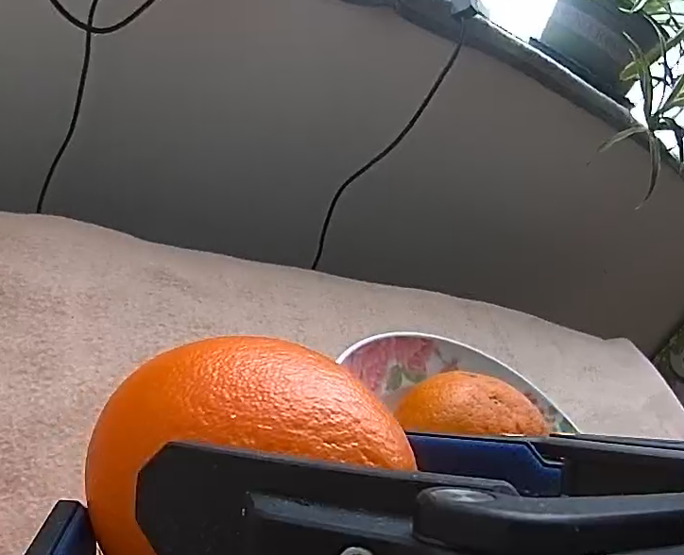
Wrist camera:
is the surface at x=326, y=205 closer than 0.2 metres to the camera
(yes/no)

No.

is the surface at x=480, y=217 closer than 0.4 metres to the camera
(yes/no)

No.

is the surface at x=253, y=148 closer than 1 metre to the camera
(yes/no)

Yes.

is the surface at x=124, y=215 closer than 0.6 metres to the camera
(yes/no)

Yes.

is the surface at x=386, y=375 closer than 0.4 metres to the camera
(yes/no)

Yes.

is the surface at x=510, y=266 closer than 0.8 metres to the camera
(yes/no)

Yes.

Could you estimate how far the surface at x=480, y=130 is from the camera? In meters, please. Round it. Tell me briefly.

I'd estimate 0.50 metres.

